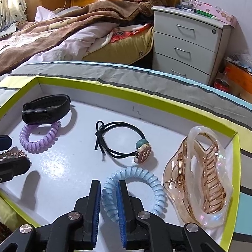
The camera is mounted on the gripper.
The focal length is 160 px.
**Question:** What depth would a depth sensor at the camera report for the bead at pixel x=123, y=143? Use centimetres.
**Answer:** ~16.0 cm.

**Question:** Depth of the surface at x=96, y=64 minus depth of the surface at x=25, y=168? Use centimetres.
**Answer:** ~15.9 cm.

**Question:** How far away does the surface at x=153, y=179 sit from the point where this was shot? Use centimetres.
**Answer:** ~13.0 cm.

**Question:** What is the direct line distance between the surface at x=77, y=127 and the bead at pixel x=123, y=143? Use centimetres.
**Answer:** ~5.7 cm.

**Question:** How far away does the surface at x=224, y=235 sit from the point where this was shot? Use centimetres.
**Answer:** ~7.8 cm.

